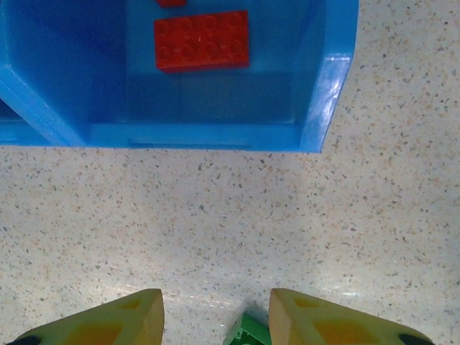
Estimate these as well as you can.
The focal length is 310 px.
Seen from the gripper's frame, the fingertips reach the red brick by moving 1 centimetre left, 7 centimetres up and 16 centimetres forward.
